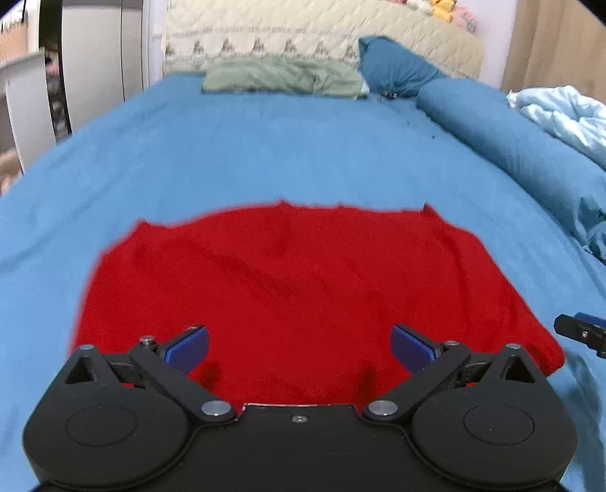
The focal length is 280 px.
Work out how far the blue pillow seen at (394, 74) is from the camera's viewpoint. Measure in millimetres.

1023

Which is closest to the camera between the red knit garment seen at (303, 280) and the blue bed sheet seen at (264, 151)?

red knit garment

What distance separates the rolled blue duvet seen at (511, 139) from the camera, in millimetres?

513

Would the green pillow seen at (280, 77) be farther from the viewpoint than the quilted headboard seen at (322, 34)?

No

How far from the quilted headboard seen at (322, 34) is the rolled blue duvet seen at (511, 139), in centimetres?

104.1

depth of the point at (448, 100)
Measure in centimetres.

74.3

